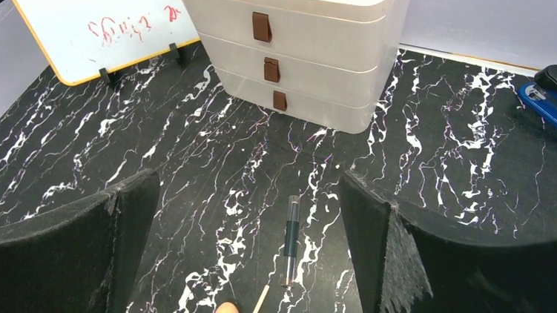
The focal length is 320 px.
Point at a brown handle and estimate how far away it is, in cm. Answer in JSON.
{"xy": [262, 31], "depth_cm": 38.4}
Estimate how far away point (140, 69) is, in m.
0.673
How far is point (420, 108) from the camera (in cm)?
51.2
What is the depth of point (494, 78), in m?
0.512
